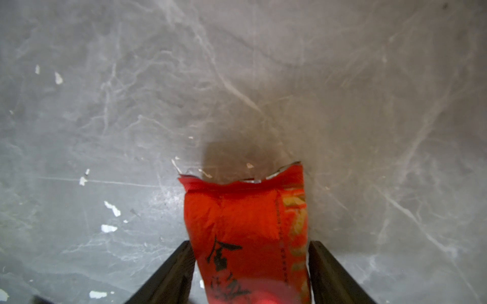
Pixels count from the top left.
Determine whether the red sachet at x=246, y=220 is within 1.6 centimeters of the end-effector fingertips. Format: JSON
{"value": false}
